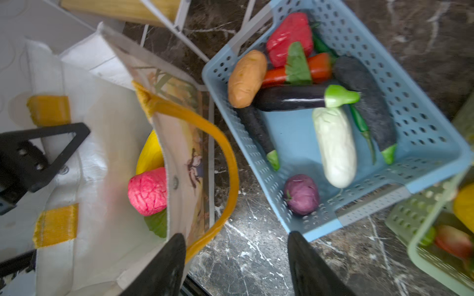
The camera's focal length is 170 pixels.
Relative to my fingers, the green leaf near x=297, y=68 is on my right.
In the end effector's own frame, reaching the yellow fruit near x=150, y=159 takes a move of 15.3 centimeters left, 6.6 centimeters down and 19.7 centimeters forward.
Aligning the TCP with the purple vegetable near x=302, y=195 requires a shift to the right.
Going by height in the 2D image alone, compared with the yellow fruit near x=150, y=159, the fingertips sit lower.
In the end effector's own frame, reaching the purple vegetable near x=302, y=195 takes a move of 10.0 centimeters right, 8.6 centimeters down and 12.8 centimeters forward.
